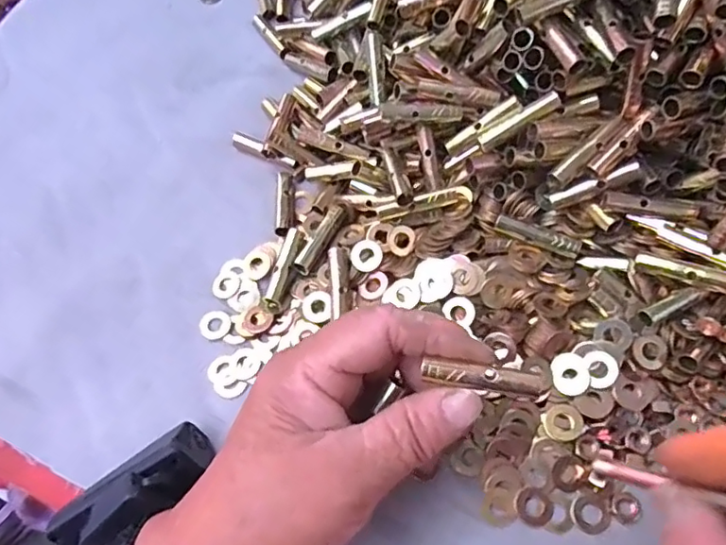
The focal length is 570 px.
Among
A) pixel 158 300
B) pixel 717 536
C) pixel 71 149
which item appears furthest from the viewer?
pixel 71 149

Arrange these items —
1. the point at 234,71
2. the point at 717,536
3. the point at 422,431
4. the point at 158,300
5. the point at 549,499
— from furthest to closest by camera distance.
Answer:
the point at 234,71 → the point at 158,300 → the point at 549,499 → the point at 422,431 → the point at 717,536

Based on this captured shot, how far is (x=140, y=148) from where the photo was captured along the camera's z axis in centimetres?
35.2

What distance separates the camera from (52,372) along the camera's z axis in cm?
28.8

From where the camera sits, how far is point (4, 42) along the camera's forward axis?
1.363 feet

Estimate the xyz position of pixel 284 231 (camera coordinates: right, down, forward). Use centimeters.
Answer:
(-4.4, -2.2, 31.6)

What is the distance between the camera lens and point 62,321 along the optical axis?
0.298m

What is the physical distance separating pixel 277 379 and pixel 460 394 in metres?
0.067

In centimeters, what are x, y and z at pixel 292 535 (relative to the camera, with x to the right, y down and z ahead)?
(-2.3, 8.7, 18.4)

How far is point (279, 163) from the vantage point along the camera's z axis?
1.146 ft

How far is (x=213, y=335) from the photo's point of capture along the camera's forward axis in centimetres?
30.1

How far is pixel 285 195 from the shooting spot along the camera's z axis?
329mm

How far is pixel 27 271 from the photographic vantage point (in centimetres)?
30.9

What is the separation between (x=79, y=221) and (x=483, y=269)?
22.9 centimetres

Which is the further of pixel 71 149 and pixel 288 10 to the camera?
pixel 288 10

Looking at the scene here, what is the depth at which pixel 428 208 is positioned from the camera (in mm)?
300

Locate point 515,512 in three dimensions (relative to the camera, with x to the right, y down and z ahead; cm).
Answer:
(6.8, 10.8, 24.9)

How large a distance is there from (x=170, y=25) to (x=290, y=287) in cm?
23.6

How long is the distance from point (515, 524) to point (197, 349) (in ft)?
0.584

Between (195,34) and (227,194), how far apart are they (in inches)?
5.65

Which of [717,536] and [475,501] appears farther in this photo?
[475,501]

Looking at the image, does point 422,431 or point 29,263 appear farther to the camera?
point 29,263
